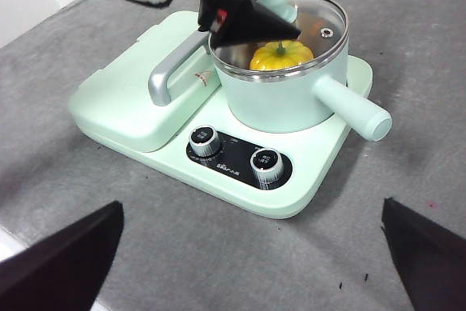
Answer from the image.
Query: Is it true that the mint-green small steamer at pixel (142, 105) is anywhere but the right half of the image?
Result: Yes
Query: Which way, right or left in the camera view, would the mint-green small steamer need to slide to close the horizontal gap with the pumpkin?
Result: Right
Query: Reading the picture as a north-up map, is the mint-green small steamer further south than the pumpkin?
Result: Yes
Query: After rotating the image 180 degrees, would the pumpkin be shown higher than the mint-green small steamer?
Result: No
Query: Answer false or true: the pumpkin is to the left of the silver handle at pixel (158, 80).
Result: False
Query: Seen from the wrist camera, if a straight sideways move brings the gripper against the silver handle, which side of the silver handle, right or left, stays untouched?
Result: Left
